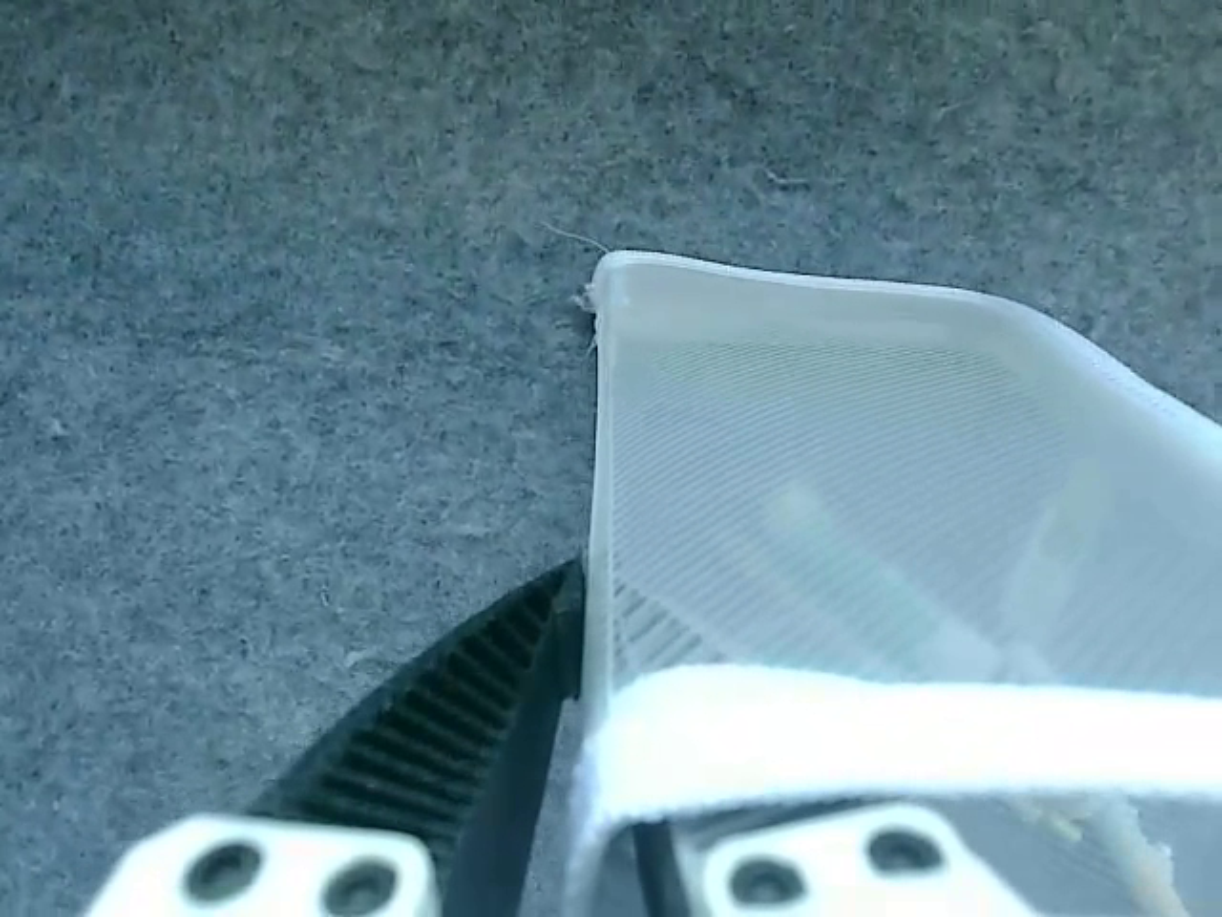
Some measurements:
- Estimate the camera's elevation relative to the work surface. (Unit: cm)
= 27.1
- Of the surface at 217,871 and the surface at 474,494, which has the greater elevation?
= surface at 217,871
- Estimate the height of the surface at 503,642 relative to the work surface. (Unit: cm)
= 15.3
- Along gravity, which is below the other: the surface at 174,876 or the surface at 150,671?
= surface at 150,671
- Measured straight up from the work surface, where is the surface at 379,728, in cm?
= 17.5
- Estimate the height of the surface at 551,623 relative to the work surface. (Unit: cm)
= 14.7
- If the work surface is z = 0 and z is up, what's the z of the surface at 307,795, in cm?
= 18.6
